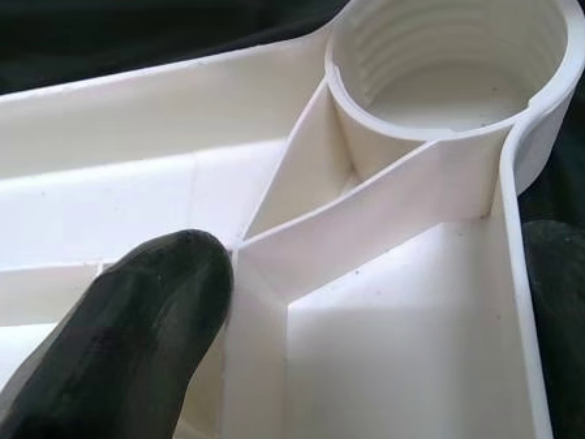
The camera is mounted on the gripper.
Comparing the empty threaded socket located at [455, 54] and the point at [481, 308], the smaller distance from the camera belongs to the point at [481, 308].
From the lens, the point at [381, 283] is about 11.5 cm away.
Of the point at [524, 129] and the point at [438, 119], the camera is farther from the point at [438, 119].
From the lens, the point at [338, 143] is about 12.0 cm away.
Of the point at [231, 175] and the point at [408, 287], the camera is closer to the point at [408, 287].
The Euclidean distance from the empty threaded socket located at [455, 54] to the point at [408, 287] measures 5.8 cm.
